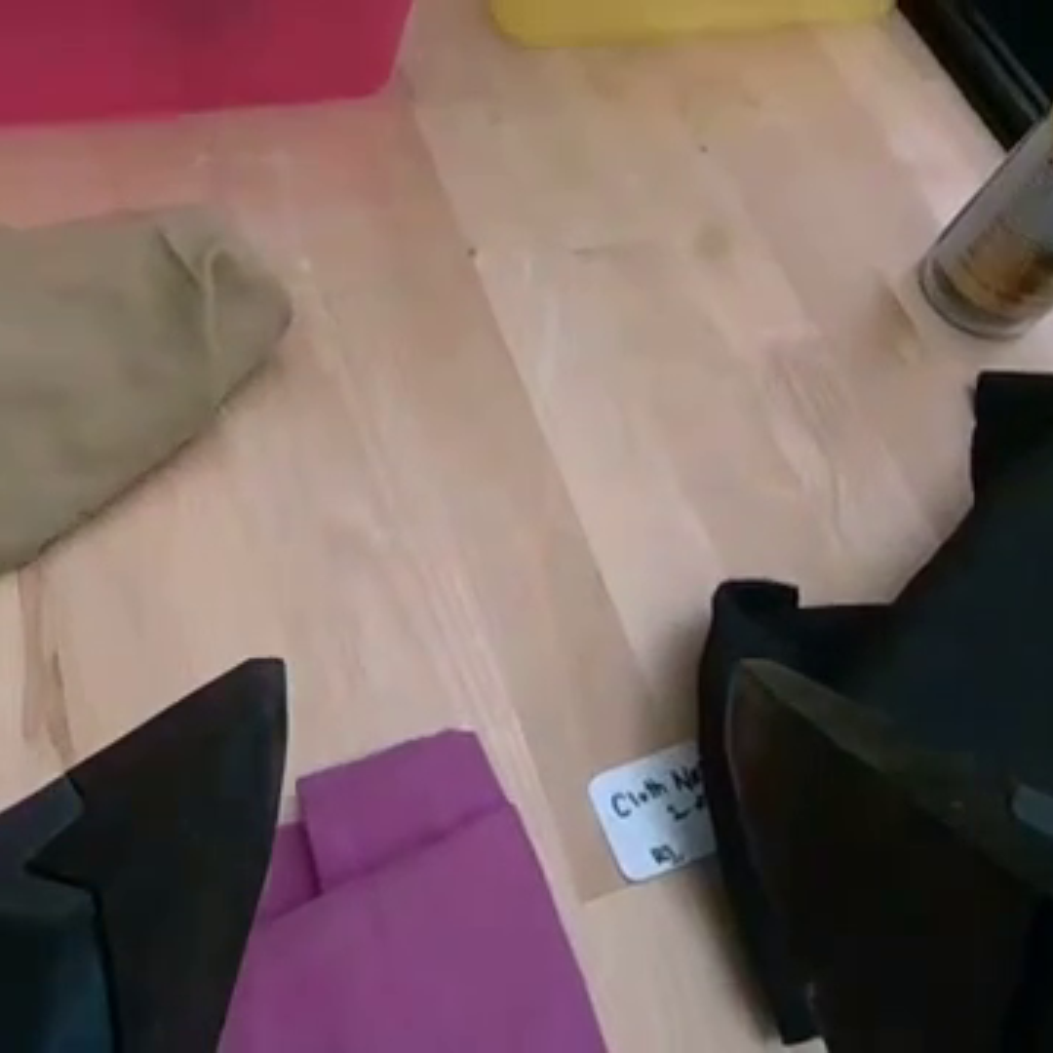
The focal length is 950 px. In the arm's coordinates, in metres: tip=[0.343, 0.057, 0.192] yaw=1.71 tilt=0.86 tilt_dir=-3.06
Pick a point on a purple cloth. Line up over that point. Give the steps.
Purple cloth: at (408, 960)
Going straight down, the gripper lands at: (423, 894)
Gap right in the image ≈ -0.004 m
Gap up in the image ≈ -0.017 m
Image right, in the arm's axes = (cos(yaw), sin(yaw)) = (cos(1.71), sin(1.71)) = (-0.139, 0.990)
Image up, in the arm's axes = (-sin(yaw), cos(yaw)) = (-0.990, -0.139)
Move = gap right * image right + gap up * image up = -0.004 * (-0.139, 0.990) + (-0.017) * (-0.990, -0.139) = (0.017, -0.002) m
New position = tip + move = (0.343, 0.057) + (0.017, -0.002) = (0.360, 0.055) m
Distance to move = sqrt(0.017^2 + (-0.002)^2) = 0.017 m
Lined up before the move (within 0.02 m)? 0.017 < 0.02, so yes
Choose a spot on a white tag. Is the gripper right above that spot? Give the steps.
White tag: at (650, 791)
Going straight down, the gripper lands at: (423, 894)
Gap right in the image ≈ 0.077 m
Gap up in the image ≈ 0.037 m
Image right, in the arm's axes = (cos(yaw), sin(yaw)) = (cos(1.71), sin(1.71)) = (-0.139, 0.990)
Image up, in the arm's axes = (-sin(yaw), cos(yaw)) = (-0.990, -0.139)
Move = gap right * image right + gap up * image up = 0.077 * (-0.139, 0.990) + 0.037 * (-0.990, -0.139) = (-0.047, 0.071) m
New position = tip + move = (0.343, 0.057) + (-0.047, 0.071) = (0.296, 0.128) m
Distance to move = sqrt((-0.047)^2 + 0.071^2) = 0.085 m
Lined up (within 0.02 m)? 0.085 >= 0.02, so no
